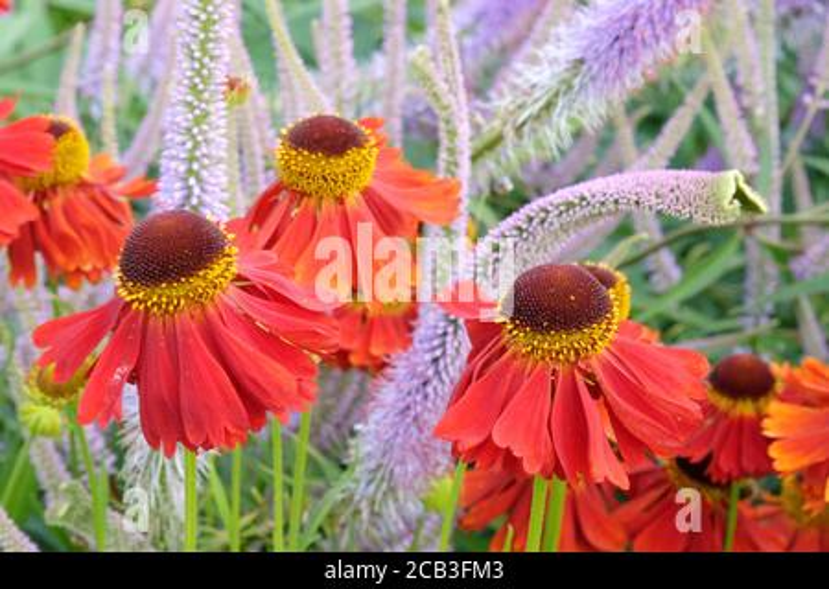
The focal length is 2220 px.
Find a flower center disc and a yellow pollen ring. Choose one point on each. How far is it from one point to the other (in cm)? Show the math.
Flower center disc: at (560, 313), depth ≈ 37.3 cm
Yellow pollen ring: at (564, 339), depth ≈ 37.5 cm
Offset across the image ≈ 0.4 cm
Depth offset = 37.5 − 37.3 = 0.2 cm
Total distance = √(offset across the image² + depth offset²) = √(0.4² + 0.2²) = 0.4 cm
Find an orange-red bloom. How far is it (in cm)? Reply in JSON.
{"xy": [196, 337], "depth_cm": 36.6}
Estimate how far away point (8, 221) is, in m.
0.411
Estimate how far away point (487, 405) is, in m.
0.371
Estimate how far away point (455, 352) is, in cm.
41.3
